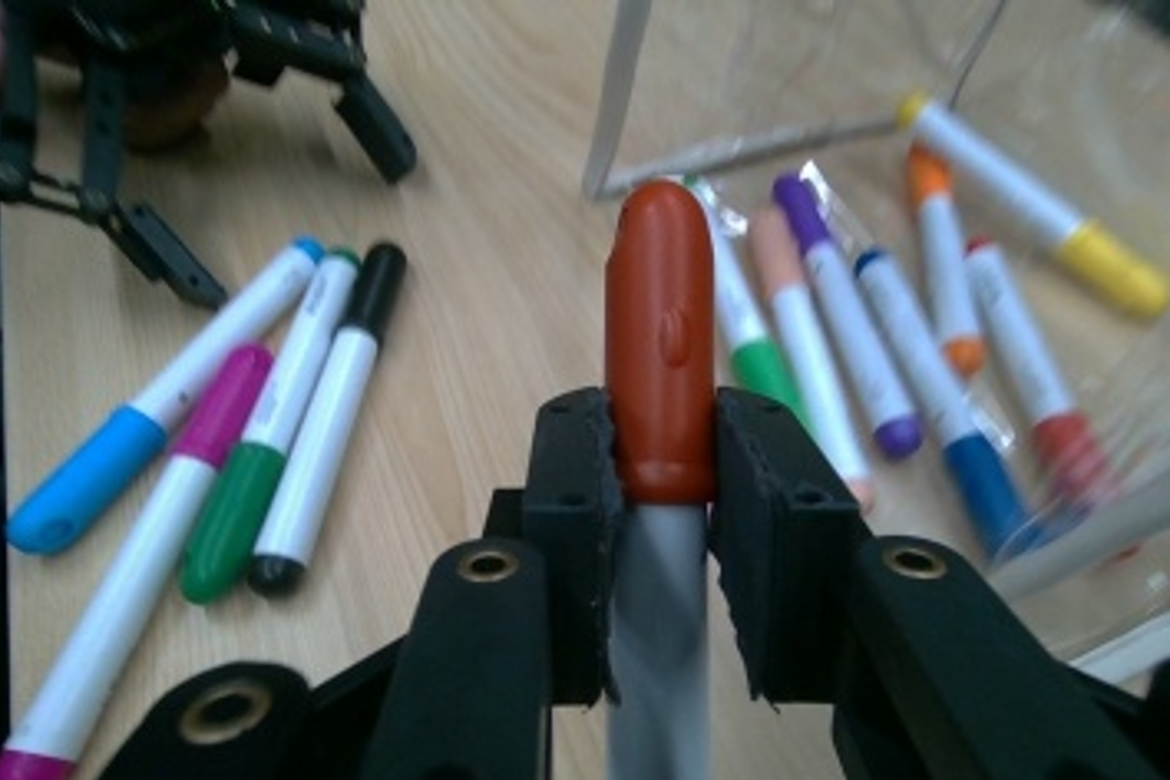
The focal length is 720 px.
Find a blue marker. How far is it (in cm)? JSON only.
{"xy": [57, 510], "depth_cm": 20.1}
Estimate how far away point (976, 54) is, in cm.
34.0
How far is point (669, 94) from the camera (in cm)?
36.0
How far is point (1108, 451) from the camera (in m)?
0.251
